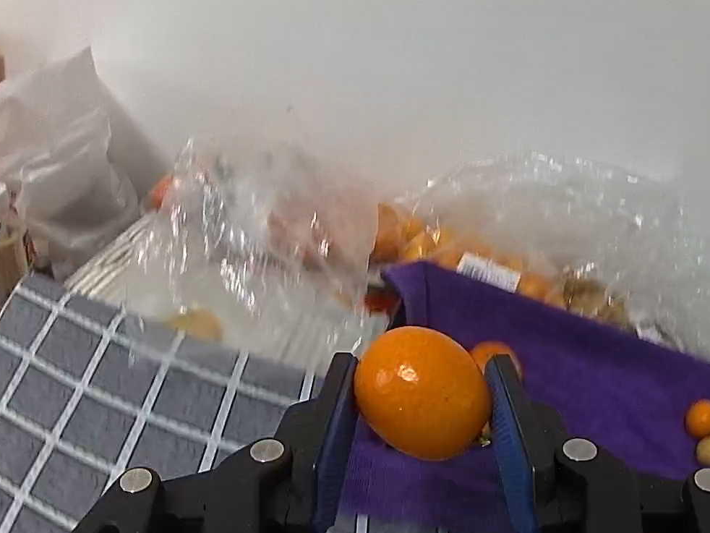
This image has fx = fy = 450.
toward the purple towel at (623,391), the camera-relative depth direction for the orange at (422,395): farther
To reach the orange at (422,395), the purple towel at (623,391) would have to move horizontally in the image, toward the left.
